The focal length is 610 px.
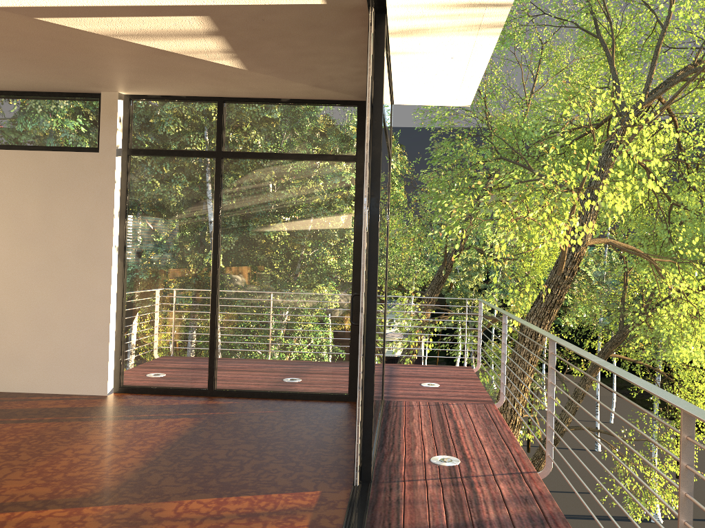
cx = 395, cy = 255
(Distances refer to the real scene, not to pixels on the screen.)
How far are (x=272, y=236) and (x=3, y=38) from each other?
232cm

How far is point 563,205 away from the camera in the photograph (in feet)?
19.7

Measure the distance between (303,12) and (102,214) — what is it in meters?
2.79

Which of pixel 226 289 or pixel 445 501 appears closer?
pixel 445 501

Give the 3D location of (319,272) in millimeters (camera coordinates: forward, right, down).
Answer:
(5025, -628, 146)

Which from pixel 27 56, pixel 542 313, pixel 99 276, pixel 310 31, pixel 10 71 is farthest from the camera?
pixel 542 313

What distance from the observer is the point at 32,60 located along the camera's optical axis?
149 inches

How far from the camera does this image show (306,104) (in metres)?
5.04

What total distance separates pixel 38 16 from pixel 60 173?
2.44m

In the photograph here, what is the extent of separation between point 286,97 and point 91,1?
2.31 m

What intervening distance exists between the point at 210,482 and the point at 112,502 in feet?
1.53

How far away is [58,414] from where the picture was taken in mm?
4336

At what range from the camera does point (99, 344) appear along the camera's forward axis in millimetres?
4946

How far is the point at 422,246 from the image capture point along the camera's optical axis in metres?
13.1

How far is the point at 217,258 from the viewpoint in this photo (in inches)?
198

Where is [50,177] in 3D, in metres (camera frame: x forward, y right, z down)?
(4.97, -2.81, -0.64)

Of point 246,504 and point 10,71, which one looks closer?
point 246,504

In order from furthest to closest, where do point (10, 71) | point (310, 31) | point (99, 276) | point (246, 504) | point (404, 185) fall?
point (404, 185), point (99, 276), point (10, 71), point (310, 31), point (246, 504)

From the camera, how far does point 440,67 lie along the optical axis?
4393mm

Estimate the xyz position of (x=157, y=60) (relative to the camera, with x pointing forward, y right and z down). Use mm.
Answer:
(3701, -1445, -1182)

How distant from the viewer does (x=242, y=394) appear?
16.5 ft

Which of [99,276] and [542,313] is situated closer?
[99,276]

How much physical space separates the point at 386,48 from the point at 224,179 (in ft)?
6.84
